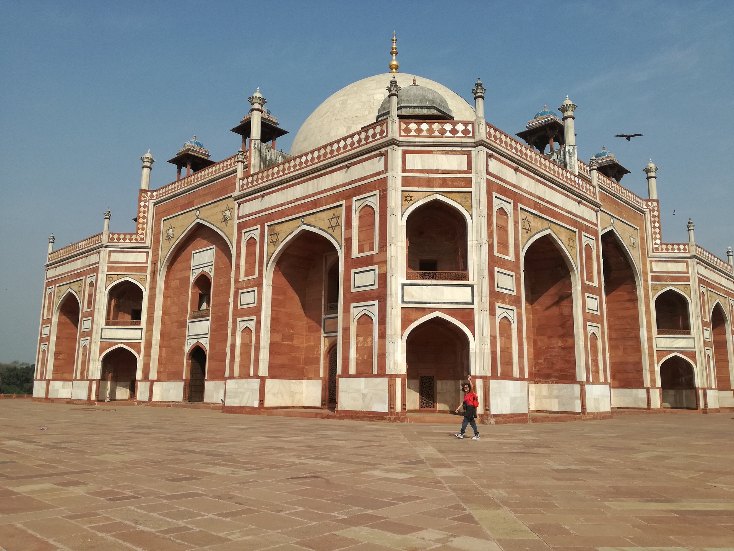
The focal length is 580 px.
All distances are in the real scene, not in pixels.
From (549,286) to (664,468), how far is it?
42.7 feet

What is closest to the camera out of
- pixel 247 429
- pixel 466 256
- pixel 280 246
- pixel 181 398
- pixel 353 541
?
pixel 353 541

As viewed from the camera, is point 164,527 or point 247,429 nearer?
point 164,527

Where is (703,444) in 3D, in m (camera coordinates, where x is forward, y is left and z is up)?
(9.87, -5.71, -2.87)

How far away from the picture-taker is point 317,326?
20.2m

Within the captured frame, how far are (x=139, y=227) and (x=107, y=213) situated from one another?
1.71 meters

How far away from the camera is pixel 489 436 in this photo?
11.0 metres

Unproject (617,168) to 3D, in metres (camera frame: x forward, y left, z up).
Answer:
(29.30, -12.62, 5.39)

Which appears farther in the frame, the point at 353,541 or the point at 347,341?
the point at 347,341

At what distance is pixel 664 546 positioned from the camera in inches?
138

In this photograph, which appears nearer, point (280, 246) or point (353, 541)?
point (353, 541)

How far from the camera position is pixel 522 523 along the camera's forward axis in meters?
4.06

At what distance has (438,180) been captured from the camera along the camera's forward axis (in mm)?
15992

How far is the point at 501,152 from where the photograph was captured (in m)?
16.7

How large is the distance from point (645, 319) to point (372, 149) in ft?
48.4

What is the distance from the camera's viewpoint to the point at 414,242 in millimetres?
18500

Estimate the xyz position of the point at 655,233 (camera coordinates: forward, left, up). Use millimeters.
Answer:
(26531, -13179, 1913)

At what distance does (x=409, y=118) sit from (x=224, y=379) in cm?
1129

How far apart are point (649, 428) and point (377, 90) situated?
16.8 m

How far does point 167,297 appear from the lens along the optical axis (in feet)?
83.9

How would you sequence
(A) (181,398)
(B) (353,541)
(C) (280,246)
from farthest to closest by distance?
(A) (181,398) > (C) (280,246) > (B) (353,541)

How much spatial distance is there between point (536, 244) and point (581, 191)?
3.10 m

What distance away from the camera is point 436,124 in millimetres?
16359
